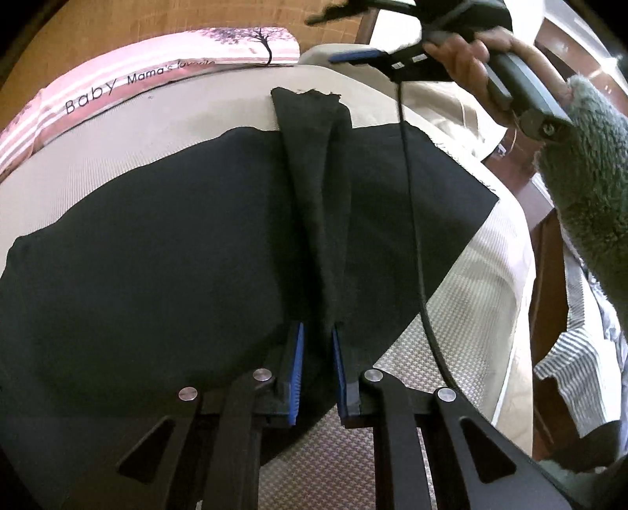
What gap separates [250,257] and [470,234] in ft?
0.690

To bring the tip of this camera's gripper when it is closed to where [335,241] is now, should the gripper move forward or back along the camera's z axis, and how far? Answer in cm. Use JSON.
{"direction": "forward", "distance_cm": 3.1}

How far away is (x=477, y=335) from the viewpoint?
14.9 centimetres

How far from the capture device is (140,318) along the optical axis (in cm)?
10.7

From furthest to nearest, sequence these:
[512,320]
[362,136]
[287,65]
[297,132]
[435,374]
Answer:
[287,65], [362,136], [297,132], [512,320], [435,374]

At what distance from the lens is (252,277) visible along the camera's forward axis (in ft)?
0.447

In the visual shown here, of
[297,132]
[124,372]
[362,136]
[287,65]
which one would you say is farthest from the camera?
[287,65]

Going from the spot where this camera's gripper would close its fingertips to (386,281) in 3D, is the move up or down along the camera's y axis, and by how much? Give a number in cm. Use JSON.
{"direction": "up", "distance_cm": 2.3}

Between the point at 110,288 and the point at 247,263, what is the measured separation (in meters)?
0.093

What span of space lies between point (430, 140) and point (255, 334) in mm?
360

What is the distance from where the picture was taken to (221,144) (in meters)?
0.190

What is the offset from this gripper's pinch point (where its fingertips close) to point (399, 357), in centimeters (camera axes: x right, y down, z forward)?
(5.1, 2.1, 0.1)

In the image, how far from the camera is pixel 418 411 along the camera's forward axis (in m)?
0.061

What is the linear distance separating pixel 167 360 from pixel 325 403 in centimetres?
8.5

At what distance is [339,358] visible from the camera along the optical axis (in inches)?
3.48

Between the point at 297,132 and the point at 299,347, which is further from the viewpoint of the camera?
the point at 297,132

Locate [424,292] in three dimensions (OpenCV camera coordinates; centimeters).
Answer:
(7.8, 2.0, 16.0)

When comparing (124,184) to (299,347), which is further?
(124,184)

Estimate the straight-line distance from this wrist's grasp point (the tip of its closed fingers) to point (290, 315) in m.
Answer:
0.015

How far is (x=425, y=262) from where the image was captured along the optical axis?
17.3 cm

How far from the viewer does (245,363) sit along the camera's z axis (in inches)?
4.43

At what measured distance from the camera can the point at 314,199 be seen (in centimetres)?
17.2

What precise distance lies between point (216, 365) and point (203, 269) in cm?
5.6

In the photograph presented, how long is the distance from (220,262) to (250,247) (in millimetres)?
21

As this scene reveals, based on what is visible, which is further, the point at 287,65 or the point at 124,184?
the point at 287,65

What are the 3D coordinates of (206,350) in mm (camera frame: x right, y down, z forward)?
(-56, 44, 111)

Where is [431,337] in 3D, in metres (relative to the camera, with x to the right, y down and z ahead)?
(0.076, 0.048, 0.141)
